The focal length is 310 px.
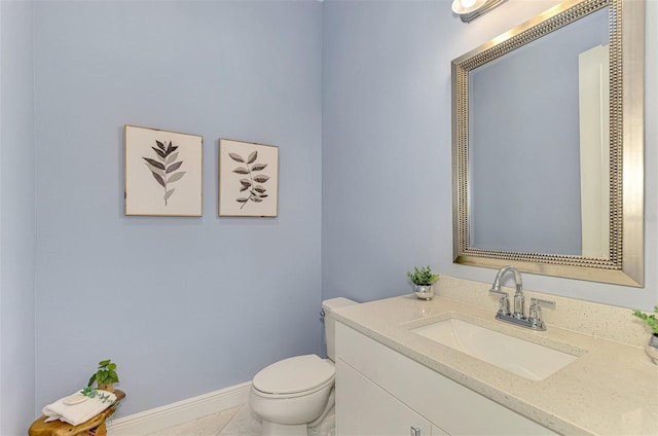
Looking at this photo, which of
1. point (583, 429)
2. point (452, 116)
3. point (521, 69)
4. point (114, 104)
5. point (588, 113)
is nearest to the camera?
point (583, 429)

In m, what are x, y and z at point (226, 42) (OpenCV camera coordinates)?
(-0.66, -1.13, 1.97)

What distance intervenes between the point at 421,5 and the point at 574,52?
81 centimetres

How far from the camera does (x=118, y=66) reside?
5.43 ft

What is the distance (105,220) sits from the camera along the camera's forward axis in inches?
63.9

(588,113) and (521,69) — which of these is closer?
(588,113)

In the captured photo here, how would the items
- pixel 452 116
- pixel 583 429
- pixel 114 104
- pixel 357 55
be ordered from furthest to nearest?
pixel 357 55
pixel 114 104
pixel 452 116
pixel 583 429

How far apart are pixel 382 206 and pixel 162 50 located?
156cm

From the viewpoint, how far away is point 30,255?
1.41 m

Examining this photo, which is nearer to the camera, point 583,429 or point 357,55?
point 583,429

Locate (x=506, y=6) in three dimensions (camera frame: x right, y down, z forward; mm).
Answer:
(690, -822, 1191)

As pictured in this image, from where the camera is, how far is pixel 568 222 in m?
1.02

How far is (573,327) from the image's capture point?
970mm

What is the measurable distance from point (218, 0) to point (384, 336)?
7.15 ft

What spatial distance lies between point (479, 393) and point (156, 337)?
172 centimetres

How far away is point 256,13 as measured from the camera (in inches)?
81.4

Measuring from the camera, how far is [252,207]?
6.69 feet

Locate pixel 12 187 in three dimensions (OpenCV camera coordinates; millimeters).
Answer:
(-1239, -119, 1200)

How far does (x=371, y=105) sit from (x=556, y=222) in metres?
1.18

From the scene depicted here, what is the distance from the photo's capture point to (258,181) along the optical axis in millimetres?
2064

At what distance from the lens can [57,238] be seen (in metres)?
1.52

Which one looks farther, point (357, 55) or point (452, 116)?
point (357, 55)

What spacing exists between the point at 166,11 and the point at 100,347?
190 cm
